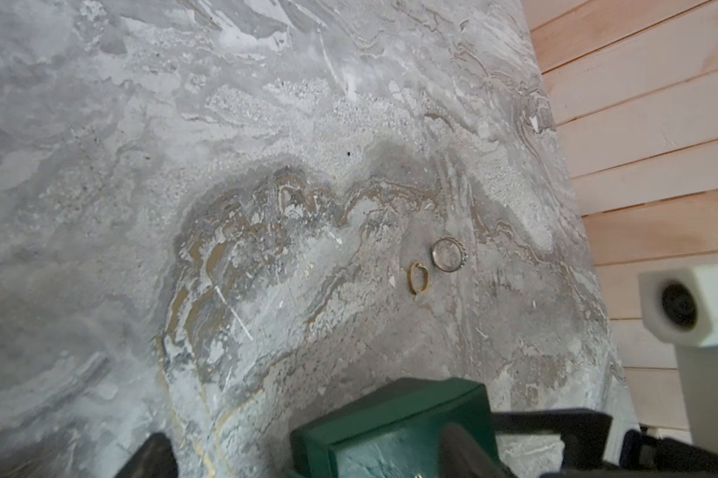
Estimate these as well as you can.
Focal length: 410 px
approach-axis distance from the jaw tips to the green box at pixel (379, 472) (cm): 3.3
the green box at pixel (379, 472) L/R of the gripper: right
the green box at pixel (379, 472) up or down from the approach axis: down
